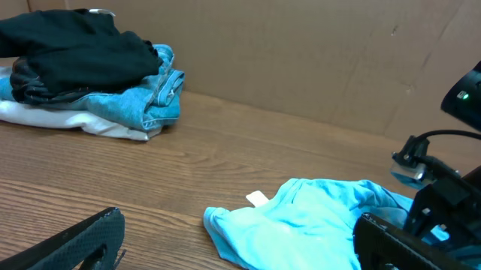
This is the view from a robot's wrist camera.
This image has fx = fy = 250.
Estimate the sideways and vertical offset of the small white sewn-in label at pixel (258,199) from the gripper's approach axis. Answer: 2.4 cm right; 15.9 cm down.
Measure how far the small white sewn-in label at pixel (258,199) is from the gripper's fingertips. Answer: 25.5 cm.
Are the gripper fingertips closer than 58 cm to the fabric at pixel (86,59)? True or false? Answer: True.
